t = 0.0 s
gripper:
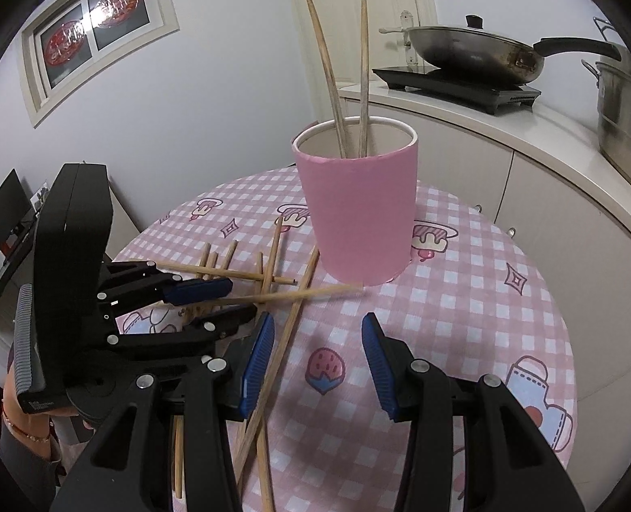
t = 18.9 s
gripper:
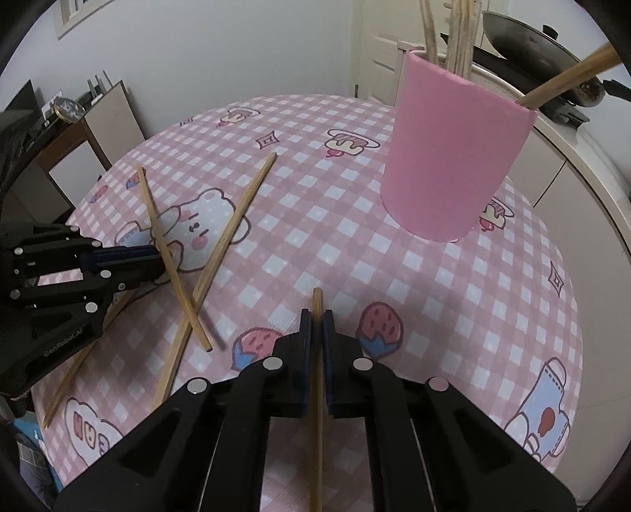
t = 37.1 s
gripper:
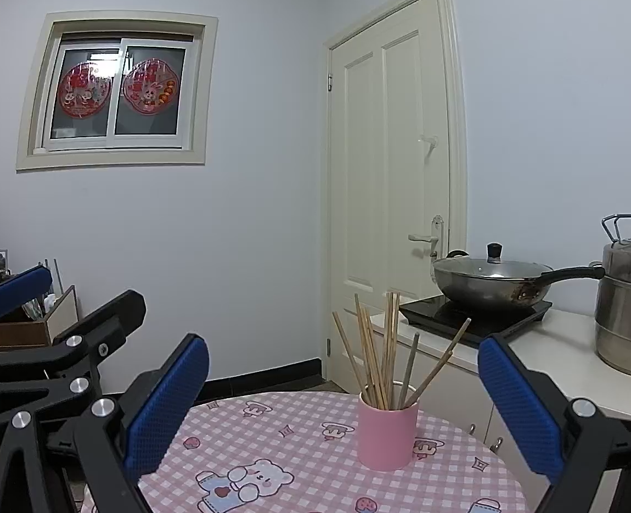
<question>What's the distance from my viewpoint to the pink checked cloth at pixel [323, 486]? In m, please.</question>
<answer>0.368</answer>
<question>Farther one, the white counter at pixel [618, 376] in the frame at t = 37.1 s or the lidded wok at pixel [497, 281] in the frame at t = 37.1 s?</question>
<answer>lidded wok</answer>
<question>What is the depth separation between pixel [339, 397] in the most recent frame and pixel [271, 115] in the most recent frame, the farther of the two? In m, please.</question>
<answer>1.150</answer>
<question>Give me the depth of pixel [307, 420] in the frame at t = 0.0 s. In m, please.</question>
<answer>0.131</answer>
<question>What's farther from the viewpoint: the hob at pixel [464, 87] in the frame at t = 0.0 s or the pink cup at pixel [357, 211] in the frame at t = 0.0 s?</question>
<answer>hob</answer>
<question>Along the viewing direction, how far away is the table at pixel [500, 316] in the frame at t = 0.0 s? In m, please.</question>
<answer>0.147</answer>
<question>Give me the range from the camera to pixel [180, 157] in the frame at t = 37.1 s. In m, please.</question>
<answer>1.561</answer>
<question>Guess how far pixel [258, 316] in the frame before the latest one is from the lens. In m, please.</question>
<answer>0.131</answer>
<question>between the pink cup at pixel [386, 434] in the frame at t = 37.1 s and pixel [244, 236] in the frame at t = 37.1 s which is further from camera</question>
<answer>pixel [244, 236] in the frame at t = 37.1 s</answer>
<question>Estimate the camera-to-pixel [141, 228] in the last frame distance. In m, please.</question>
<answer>1.511</answer>
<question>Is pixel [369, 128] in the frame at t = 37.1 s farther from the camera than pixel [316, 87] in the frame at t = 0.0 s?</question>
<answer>Yes.</answer>
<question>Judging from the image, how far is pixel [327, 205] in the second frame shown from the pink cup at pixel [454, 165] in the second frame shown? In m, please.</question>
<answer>0.092</answer>
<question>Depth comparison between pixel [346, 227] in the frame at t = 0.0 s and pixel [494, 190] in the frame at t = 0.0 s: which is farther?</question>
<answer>pixel [494, 190] in the frame at t = 0.0 s</answer>
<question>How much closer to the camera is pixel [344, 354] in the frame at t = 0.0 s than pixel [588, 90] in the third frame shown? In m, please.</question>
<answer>0.480</answer>
